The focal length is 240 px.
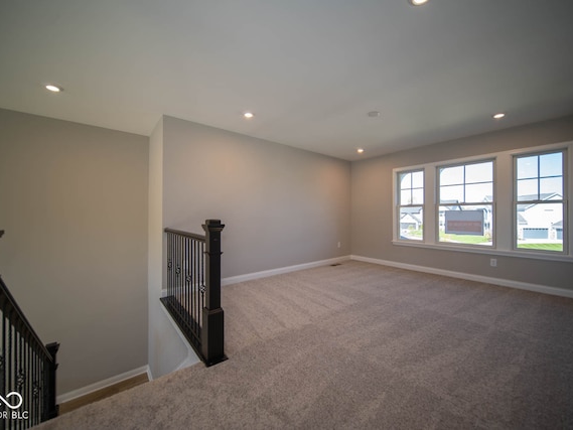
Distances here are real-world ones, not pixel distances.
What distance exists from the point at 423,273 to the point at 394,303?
1.92 meters

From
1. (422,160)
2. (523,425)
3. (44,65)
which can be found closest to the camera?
(523,425)

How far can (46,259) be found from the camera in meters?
3.26

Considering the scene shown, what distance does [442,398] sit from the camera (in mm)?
1492

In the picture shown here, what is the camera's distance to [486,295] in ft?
10.7

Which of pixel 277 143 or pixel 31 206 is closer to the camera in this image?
pixel 31 206

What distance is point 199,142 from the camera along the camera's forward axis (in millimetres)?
3569

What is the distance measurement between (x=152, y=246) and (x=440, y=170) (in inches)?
207

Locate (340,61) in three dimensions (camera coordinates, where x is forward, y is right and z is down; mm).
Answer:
(2164, 494, -1390)

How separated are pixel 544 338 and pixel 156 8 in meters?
4.13

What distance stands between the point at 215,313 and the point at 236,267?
6.71 ft

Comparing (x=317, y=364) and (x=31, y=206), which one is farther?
(x=31, y=206)

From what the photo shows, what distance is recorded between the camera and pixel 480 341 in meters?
2.12

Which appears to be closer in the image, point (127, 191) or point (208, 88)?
point (208, 88)

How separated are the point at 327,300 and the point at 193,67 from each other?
301 cm

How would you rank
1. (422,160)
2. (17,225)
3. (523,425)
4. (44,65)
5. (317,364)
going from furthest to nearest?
(422,160), (17,225), (44,65), (317,364), (523,425)

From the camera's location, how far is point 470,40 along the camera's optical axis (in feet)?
6.14

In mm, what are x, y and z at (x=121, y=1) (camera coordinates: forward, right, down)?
(1569, -1079, -1397)

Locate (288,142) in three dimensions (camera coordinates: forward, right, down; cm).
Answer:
(448, 4, -136)

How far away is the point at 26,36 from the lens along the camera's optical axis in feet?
6.08

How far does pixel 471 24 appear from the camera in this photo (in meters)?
1.72

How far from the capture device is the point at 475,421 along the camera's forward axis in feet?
4.35

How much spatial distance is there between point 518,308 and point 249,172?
13.3ft
